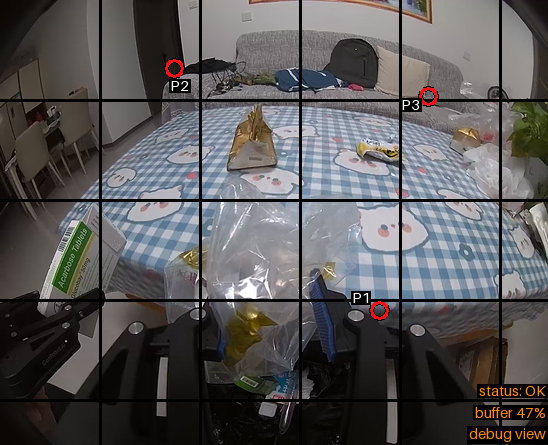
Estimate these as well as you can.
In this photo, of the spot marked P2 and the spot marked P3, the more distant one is the spot marked P2.
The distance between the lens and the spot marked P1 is 17.6 cm.
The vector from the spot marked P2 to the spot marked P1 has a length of 400.9 cm.
